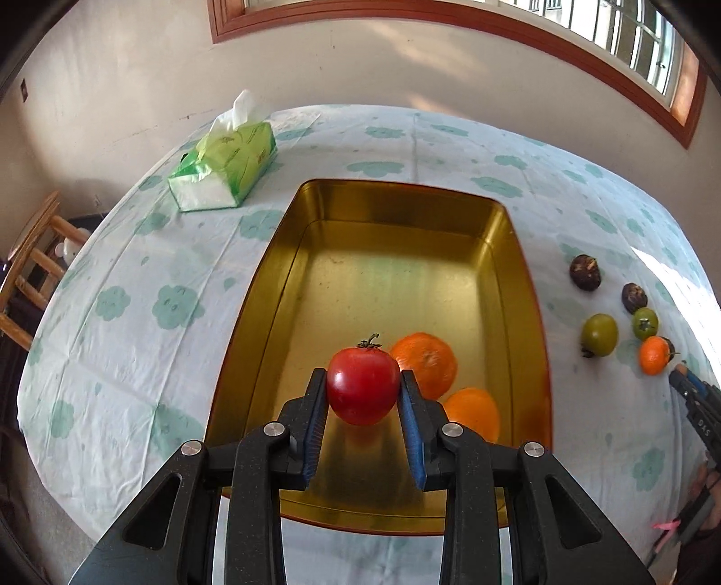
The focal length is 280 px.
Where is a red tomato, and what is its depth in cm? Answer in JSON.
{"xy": [364, 376], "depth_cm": 11.1}
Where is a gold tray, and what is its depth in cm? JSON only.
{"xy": [359, 258], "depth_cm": 23.1}
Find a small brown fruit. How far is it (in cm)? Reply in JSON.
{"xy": [584, 271], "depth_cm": 20.8}
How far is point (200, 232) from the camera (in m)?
0.26
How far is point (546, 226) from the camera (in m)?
0.27
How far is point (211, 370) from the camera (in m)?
0.18
